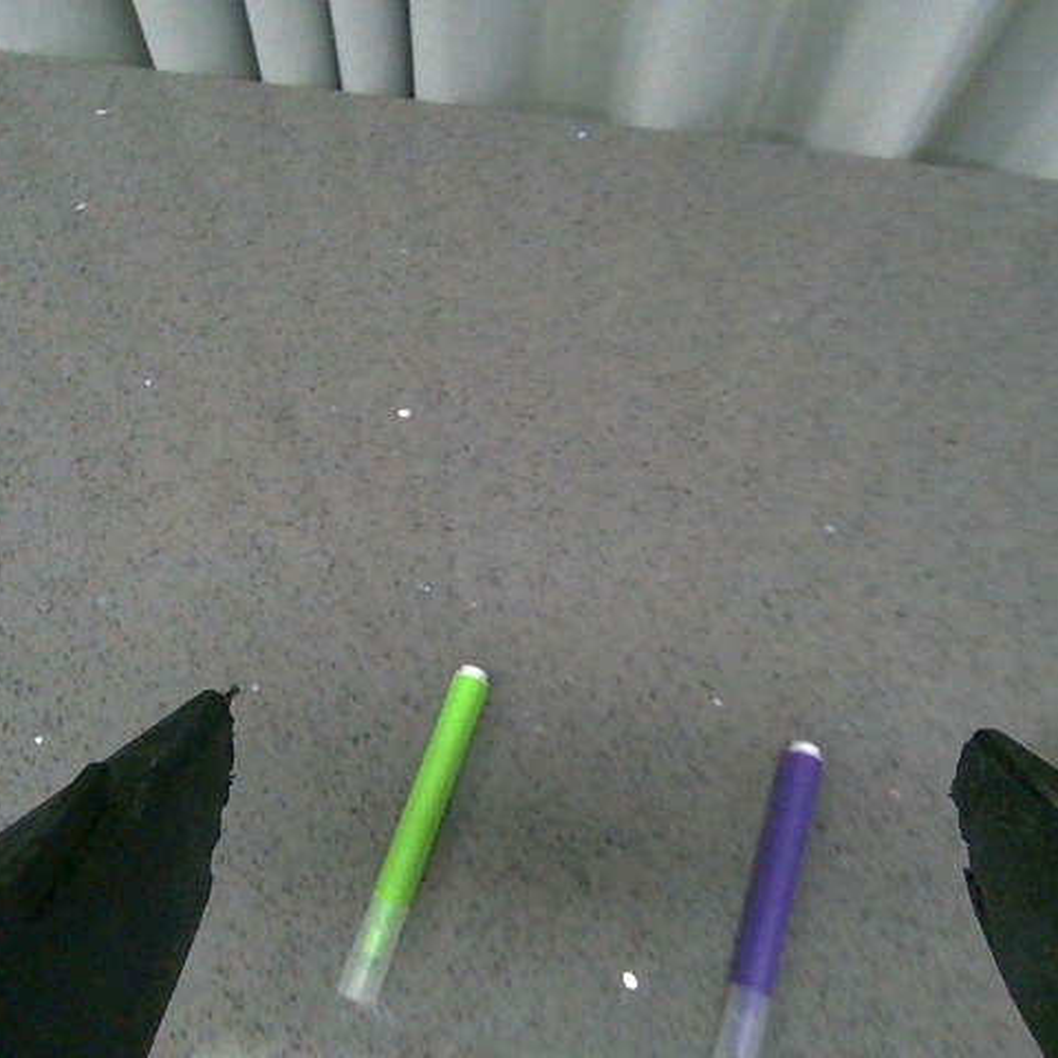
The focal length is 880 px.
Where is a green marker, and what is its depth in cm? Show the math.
Pixel: (362, 979)
Endpoints: (354, 999), (475, 669)
Span in pixels = √((475 − 354)² + (999 − 669)²) = 351 px
Physical span ≈ 13.0 cm
Depth = focal length × physical span / span in pixels = 880 × 13.0 / 351 = 32.6 cm
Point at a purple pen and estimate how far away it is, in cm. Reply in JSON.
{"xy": [799, 776], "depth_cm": 35.2}
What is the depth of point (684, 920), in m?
0.336
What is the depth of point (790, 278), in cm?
49.5
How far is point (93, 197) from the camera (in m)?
0.507
